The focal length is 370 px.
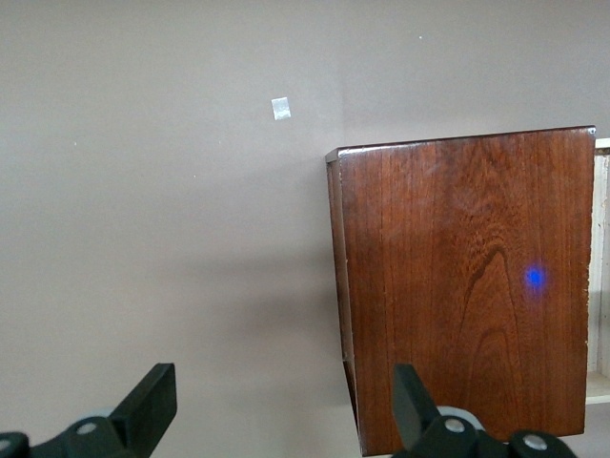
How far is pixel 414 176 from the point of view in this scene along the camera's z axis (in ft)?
1.190

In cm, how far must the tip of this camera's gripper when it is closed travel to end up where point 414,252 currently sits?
24.6

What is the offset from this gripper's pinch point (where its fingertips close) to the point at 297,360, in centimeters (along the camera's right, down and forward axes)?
(-0.7, 15.0, 45.3)

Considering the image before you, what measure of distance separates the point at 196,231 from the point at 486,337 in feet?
1.396

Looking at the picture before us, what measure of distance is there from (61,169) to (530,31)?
2.399 ft

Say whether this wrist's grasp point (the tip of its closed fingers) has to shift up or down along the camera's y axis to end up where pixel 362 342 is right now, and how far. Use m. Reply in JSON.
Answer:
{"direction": "down", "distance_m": 0.053}

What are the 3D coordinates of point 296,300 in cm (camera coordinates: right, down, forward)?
(-1.8, 10.8, 60.0)

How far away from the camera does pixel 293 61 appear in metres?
0.540

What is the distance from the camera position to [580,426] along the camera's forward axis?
414 millimetres

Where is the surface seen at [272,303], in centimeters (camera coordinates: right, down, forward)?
(-5.8, 11.5, 60.0)

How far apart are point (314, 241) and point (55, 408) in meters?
0.526

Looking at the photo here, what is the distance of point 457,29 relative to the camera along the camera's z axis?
0.536 metres

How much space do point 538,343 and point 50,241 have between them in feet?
2.258

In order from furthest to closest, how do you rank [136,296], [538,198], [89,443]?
[136,296], [538,198], [89,443]

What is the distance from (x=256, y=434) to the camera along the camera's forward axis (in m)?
0.639

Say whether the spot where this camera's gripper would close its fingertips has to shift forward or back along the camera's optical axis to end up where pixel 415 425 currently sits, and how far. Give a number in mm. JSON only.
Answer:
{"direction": "back", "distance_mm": 47}

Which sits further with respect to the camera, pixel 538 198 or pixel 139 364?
pixel 139 364

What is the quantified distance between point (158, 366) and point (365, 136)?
1.581ft

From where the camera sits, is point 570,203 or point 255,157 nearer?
point 570,203

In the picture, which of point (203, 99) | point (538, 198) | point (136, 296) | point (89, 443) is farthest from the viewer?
point (136, 296)

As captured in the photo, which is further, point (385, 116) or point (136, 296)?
point (136, 296)

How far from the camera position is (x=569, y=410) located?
0.411 meters

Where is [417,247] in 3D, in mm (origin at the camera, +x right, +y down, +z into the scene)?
(112, 15, 375)

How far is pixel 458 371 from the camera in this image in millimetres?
399

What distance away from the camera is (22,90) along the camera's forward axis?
21.23 inches

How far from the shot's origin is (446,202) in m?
0.368

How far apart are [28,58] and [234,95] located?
302mm
